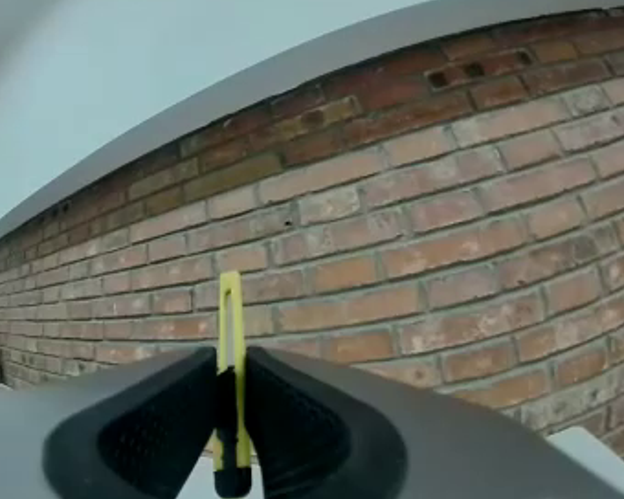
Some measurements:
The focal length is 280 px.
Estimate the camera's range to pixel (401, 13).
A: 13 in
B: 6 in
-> A
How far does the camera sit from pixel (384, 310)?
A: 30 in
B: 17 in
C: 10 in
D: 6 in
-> B
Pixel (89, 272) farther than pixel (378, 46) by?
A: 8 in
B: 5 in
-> A
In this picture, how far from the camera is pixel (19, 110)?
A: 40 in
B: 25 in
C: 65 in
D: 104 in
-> B
